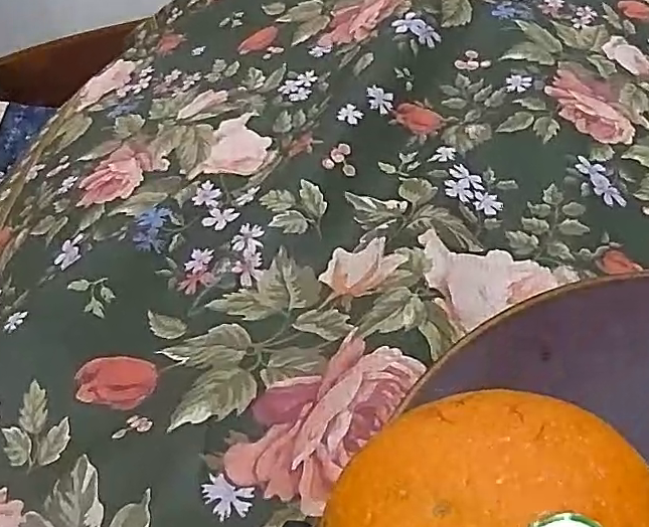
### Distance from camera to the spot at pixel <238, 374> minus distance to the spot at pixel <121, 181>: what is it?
-11.9 cm.

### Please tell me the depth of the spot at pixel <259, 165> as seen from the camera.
29.1 cm.

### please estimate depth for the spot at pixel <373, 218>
24.5 cm.

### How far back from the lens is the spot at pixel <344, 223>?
24.6 cm.

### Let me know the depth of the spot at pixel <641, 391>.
15.9 cm.

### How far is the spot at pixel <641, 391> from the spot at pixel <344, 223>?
13.1 cm.

